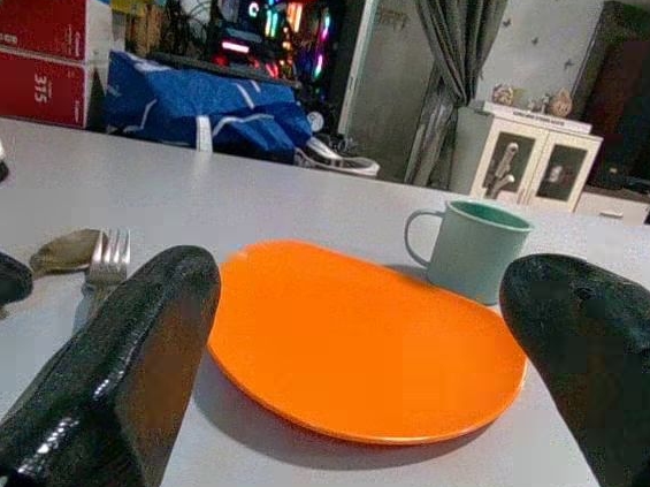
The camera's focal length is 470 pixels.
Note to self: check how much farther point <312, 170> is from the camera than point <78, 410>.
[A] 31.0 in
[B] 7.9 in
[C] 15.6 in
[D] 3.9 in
A
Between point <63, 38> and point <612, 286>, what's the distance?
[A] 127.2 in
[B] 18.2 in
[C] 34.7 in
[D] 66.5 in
C
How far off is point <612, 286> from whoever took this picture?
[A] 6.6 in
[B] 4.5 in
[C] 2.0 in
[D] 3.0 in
D
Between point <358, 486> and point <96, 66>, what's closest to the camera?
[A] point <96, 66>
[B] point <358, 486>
B
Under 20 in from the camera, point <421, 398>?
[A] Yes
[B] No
A
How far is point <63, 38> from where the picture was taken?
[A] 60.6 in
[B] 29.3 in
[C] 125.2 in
B
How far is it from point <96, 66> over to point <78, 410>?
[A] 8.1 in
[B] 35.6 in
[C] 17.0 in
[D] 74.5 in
B
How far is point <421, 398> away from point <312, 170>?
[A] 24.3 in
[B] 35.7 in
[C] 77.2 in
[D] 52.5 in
A
